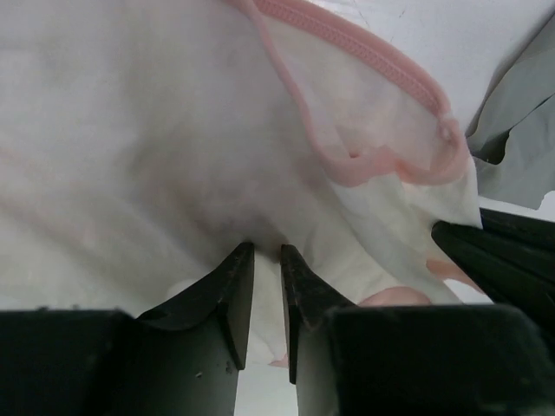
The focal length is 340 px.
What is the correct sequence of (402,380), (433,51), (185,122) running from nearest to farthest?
1. (402,380)
2. (185,122)
3. (433,51)

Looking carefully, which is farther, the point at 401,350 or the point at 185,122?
the point at 185,122

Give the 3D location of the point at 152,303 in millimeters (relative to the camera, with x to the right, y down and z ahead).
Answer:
(-56, 40, 149)

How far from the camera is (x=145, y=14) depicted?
3.86 inches

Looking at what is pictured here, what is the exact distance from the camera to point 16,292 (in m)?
0.120

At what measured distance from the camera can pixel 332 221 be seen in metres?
0.159

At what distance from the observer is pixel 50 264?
121mm

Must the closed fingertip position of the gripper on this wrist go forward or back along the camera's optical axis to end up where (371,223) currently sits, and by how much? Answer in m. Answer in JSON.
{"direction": "back", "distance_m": 0.034}

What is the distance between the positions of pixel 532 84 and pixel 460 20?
71mm

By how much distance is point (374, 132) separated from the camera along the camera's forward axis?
4.80 inches

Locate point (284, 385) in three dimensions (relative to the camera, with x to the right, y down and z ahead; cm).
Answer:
(0.3, 11.6, 22.7)

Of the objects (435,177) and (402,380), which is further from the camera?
(435,177)

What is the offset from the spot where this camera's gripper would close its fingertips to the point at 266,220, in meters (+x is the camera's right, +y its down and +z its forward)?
(0.000, -0.013, 0.001)

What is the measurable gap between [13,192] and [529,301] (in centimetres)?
15.4

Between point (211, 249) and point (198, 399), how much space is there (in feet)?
0.286

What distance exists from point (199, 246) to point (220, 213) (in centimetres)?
1.7

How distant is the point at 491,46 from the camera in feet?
0.532

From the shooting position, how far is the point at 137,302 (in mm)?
145

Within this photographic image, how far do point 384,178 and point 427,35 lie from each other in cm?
8.3

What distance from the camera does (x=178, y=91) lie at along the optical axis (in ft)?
0.367

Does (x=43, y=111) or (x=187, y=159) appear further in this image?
(x=187, y=159)

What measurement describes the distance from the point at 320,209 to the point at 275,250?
28 mm

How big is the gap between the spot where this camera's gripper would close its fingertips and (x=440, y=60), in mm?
117

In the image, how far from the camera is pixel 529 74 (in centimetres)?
17.8

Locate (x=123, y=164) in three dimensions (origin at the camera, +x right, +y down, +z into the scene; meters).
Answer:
(-0.053, -0.017, 0.115)

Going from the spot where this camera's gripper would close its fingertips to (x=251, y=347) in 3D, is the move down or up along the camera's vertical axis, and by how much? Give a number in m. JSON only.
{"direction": "down", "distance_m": 0.057}

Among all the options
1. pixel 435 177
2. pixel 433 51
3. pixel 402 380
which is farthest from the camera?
pixel 433 51
